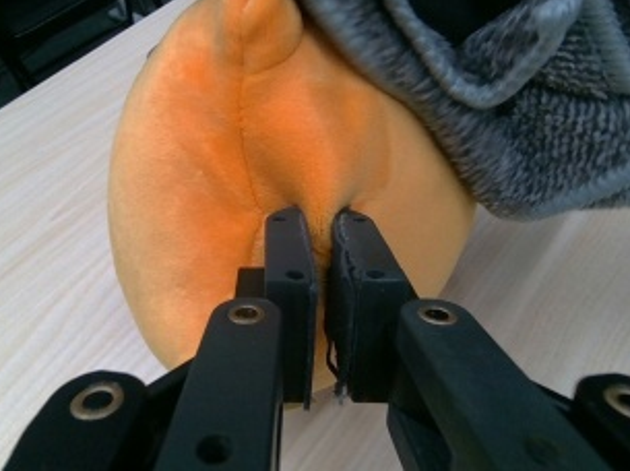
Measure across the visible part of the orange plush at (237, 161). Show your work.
Actual size: about 8.5 cm
Endpoints: (109, 197), (407, 114)
Size in pixels = sqrt((407 - 109)^2 + (197 - 114)^2) = 309 px
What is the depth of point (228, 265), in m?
0.110
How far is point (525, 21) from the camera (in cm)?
9.8
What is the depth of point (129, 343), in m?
0.211
